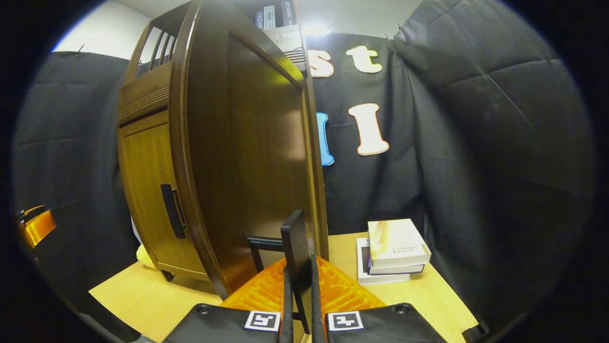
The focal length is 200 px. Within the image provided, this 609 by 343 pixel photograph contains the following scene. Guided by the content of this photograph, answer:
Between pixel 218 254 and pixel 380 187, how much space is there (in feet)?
3.41

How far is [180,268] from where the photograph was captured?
423 mm

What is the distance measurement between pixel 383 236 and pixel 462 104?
0.63 meters

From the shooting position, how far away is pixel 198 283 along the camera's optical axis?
18.94 inches

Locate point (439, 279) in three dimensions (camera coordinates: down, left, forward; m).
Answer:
(0.355, -0.397, 0.387)

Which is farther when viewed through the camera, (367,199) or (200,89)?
(367,199)

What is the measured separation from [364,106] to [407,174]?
0.49 m

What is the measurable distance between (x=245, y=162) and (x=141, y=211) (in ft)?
1.64

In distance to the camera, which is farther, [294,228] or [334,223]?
[334,223]

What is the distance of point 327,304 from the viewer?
7.4 cm

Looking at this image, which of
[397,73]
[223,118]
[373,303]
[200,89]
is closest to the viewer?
[373,303]

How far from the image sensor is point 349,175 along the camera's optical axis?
1016mm

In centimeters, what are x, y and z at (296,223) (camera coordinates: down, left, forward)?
(3.7, 0.5, 11.7)

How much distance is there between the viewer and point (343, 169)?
1.01 m

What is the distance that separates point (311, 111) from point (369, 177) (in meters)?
0.78

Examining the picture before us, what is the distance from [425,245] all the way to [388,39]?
1436 mm

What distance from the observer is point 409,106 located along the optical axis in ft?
3.08

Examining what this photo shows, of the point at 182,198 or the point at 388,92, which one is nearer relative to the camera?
the point at 182,198

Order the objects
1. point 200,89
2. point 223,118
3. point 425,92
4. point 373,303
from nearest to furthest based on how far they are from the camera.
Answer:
point 373,303
point 200,89
point 223,118
point 425,92

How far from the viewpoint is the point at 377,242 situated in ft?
1.79

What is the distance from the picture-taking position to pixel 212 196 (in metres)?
0.11

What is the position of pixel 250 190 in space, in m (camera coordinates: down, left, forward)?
(0.018, 0.043, 0.153)

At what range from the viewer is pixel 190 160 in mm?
98
